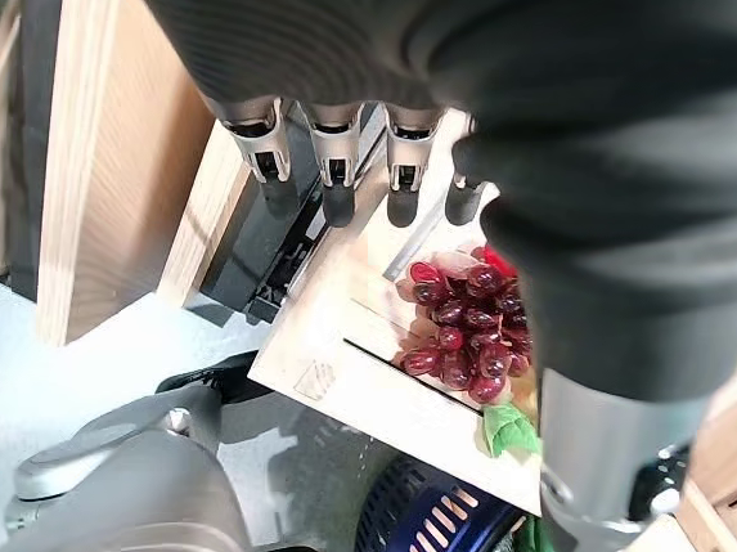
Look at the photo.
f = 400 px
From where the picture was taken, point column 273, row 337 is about 212 millimetres away.
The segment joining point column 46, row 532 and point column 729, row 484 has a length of 504 millimetres.
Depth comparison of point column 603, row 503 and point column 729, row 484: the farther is point column 729, row 484.
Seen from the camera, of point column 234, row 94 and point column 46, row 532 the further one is point column 46, row 532.
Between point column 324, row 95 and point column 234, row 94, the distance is 22 millimetres.
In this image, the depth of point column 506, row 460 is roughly 280 millimetres.
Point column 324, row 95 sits 80 millimetres from the camera.
